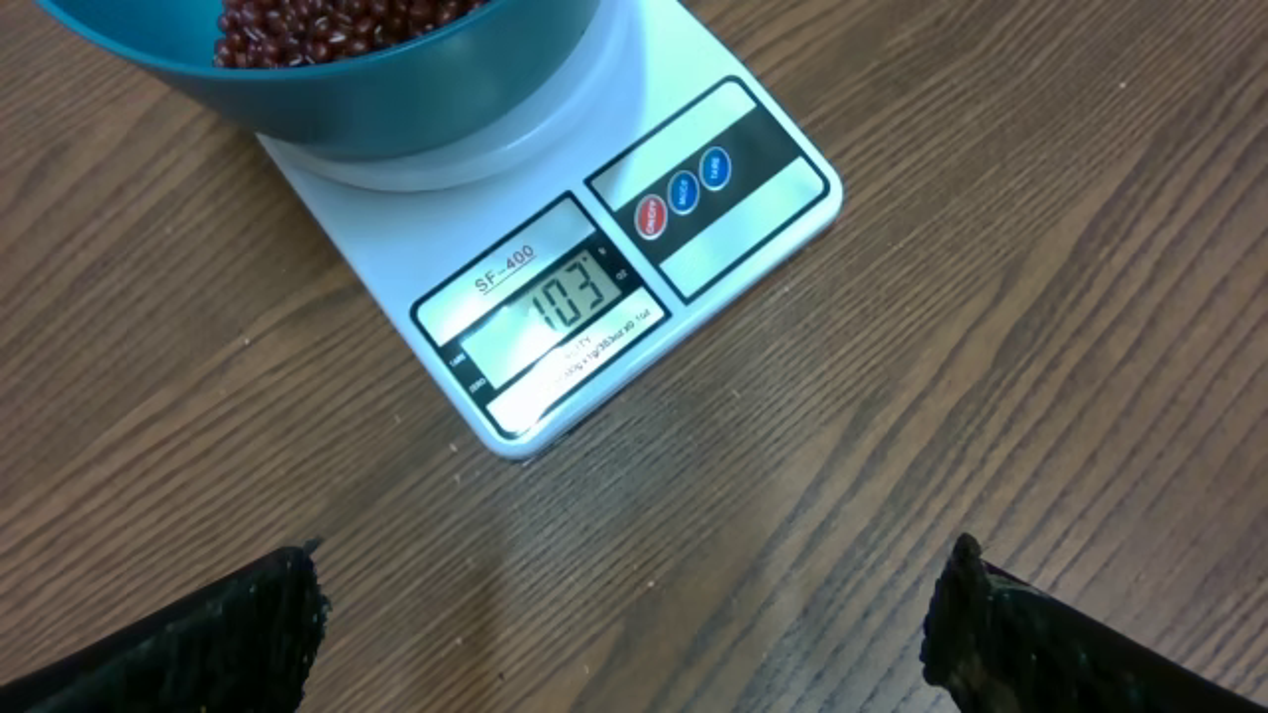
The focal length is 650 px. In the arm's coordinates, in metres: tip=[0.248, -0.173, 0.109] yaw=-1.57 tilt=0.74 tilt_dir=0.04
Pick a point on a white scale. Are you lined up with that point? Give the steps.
White scale: at (551, 244)
Going straight down, the gripper lands at: (646, 563)
Offset right in the image ≈ -0.031 m
Offset up in the image ≈ 0.102 m
Image right, in the arm's axes = (cos(yaw), sin(yaw)) = (cos(-1.57), sin(-1.57)) = (0.001, -1.000)
Image up, in the arm's axes = (-sin(yaw), cos(yaw)) = (1.000, 0.001)
Move = offset right × image right + offset up × image up = -0.031 × (0.001, -1.000) + 0.102 × (1.000, 0.001) = (0.102, 0.031) m
Goal = tip + move = (0.248, -0.173) + (0.102, 0.031) = (0.350, -0.142) m
Length of the move = √(0.102² + 0.031²) = 0.107 m
Lined up (within 0.02 m)? 0.107 ≥ 0.02, so no
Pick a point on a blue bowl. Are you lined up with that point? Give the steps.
Blue bowl: at (381, 105)
Going straight down, the gripper lands at: (646, 563)
Offset right in the image ≈ -0.064 m
Offset up in the image ≈ 0.109 m
Image right, in the arm's axes = (cos(yaw), sin(yaw)) = (cos(-1.57), sin(-1.57)) = (0.001, -1.000)
Image up, in the arm's axes = (-sin(yaw), cos(yaw)) = (1.000, 0.001)
Move = offset right × image right + offset up × image up = -0.064 × (0.001, -1.000) + 0.109 × (1.000, 0.001) = (0.109, 0.064) m
Goal = tip + move = (0.248, -0.173) + (0.109, 0.064) = (0.357, -0.109) m
Length of the move = √(0.109² + 0.064²) = 0.126 m
Lined up (within 0.02 m)? 0.126 ≥ 0.02, so no
